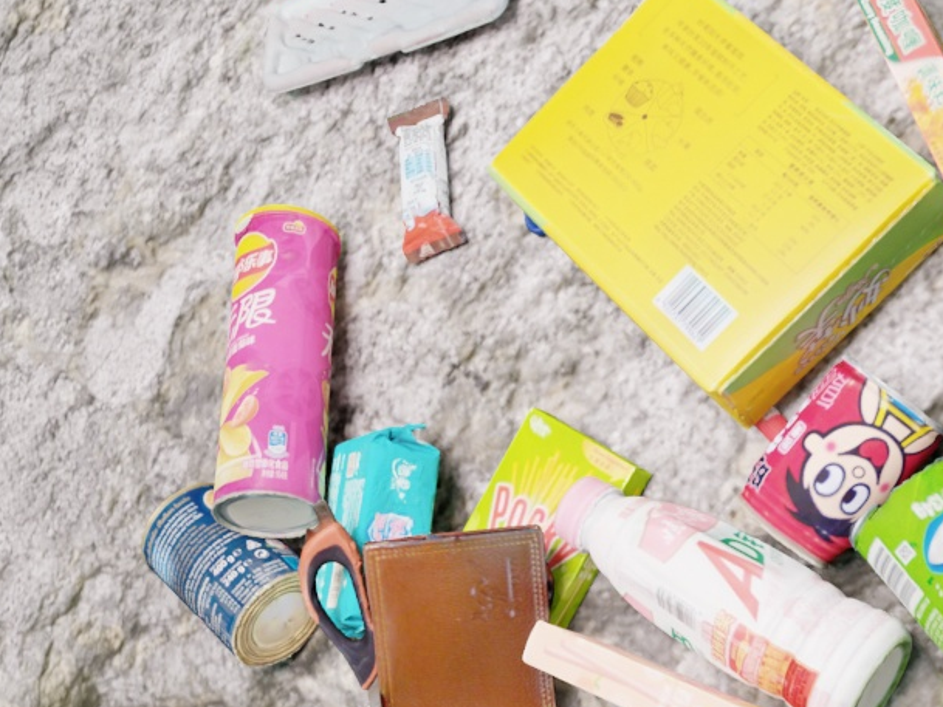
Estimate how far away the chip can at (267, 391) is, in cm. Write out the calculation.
Edges: (294, 205), (263, 538)
True size parallel to the image plane ≈ 21.5 cm
Size in the image = √((294 - 263)² + (538 - 205)²) = 334 px
Focal length ≈ 1420 px
Depth = focal length × true size / size in the image = 1420 × 21.5 / 334 = 91.4 cm
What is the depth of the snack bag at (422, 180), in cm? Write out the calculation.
Edges: (417, 107), (436, 255)
True size parallel to the image plane ≈ 9.8 cm
Size in the image = √((436 - 417)² + (255 - 107)²) = 149 px
Depth = focal length × true size / size in the image = 1420 × 9.8 / 149 = 93.4 cm
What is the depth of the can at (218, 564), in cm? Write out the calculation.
Edges: (163, 504), (305, 645)
True size parallel to the image plane ≈ 13.1 cm
Size in the image = √((305 - 163)² + (645 - 504)²) = 200 px
Depth = focal length × true size / size in the image = 1420 × 13.1 / 200 = 93.0 cm
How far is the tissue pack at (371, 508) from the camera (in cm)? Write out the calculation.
Edges: (386, 427), (361, 637)
True size parallel to the image plane ≈ 12.9 cm
Size in the image = √((386 - 361)² + (637 - 427)²) = 211 px
Depth = focal length × true size / size in the image = 1420 × 12.9 / 211 = 86.8 cm
